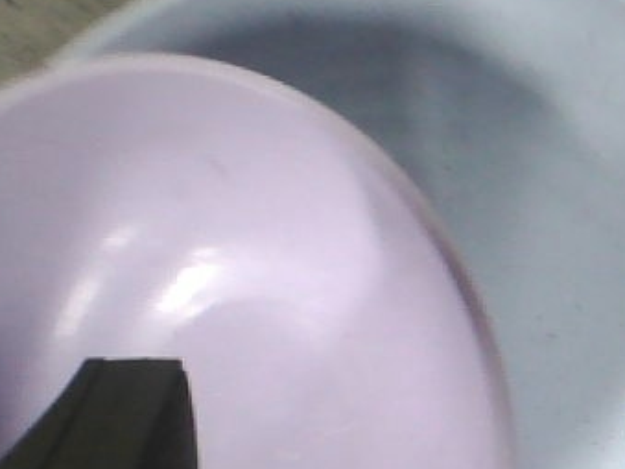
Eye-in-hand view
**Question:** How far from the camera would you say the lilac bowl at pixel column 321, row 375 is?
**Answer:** Approximately 0.194 m

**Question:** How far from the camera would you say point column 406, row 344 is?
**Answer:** Approximately 0.183 m

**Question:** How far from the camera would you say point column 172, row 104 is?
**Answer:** Approximately 0.167 m

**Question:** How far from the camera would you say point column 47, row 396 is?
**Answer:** Approximately 0.200 m

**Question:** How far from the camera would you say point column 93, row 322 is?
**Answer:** Approximately 0.200 m

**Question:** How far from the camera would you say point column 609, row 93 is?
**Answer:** Approximately 0.177 m

